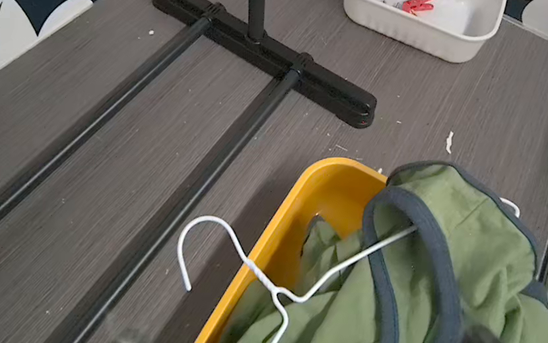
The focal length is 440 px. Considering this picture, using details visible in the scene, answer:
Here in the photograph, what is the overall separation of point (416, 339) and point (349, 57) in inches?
16.56

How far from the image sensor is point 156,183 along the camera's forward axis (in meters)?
0.547

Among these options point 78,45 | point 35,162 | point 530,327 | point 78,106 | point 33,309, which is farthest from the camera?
point 78,45

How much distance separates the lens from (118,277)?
460 mm

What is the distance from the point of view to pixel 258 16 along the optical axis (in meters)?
0.571

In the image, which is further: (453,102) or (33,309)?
(453,102)

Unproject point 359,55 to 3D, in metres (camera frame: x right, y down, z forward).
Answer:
(0.133, -0.170, 0.659)

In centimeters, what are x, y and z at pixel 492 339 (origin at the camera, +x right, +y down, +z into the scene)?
(4.2, 3.0, 8.9)

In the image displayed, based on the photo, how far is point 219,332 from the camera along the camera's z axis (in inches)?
16.45

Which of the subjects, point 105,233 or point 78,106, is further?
point 78,106

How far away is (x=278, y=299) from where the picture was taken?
1.269 ft

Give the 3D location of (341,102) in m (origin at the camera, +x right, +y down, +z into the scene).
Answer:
(0.092, -0.089, 0.584)

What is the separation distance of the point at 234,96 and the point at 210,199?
0.146 metres

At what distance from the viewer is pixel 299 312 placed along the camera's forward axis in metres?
0.368

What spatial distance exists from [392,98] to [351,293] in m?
0.341

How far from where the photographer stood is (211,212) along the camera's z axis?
1.750 feet

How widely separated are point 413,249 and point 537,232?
0.277 m

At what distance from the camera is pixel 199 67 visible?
2.063ft

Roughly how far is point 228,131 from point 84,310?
9.63 inches

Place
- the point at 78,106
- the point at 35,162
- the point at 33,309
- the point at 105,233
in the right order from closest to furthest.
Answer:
1. the point at 33,309
2. the point at 105,233
3. the point at 35,162
4. the point at 78,106

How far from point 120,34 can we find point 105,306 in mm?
378

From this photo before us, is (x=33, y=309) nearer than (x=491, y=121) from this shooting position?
Yes

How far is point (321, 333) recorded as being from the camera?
0.353 meters
